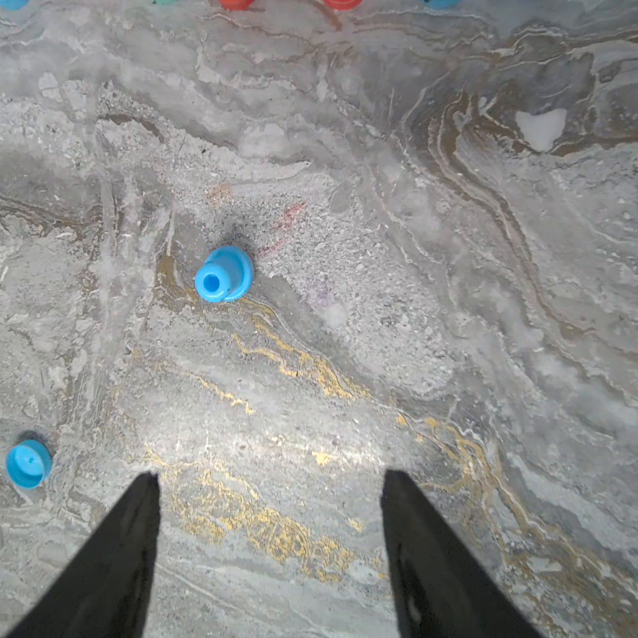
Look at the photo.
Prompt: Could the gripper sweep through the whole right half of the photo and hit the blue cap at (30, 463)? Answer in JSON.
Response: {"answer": "no"}

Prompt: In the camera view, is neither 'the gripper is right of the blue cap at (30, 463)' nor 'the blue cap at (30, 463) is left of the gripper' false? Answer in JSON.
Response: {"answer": "yes"}

